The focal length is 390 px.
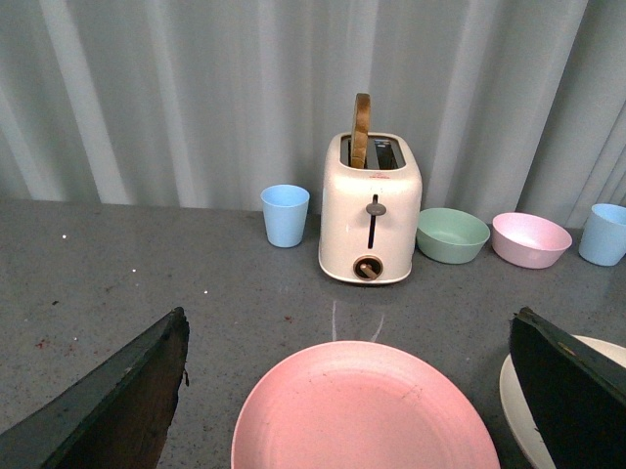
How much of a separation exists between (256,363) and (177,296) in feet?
0.538

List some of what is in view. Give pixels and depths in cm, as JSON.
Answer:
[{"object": "pink plate", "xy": [362, 409], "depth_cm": 39.5}]

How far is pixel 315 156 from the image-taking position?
0.723m

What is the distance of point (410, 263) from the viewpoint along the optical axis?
55.9 centimetres

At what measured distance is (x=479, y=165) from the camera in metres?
0.689

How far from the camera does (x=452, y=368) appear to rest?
446 millimetres

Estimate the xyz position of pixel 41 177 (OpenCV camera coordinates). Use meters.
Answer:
(-0.516, -0.120, 0.735)

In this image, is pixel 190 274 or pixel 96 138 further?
pixel 96 138

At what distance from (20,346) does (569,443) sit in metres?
0.547

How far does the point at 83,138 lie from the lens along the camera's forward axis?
2.259ft

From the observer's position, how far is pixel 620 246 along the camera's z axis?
0.601 m

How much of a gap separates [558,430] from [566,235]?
2.129ft

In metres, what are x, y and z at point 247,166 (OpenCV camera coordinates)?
(-0.120, -0.136, 0.722)

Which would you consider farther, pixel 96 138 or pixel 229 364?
pixel 96 138

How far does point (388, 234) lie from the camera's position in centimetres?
50.6

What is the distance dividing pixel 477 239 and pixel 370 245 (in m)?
0.238

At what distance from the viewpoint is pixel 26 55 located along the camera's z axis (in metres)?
0.641

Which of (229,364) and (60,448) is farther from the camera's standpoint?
(229,364)
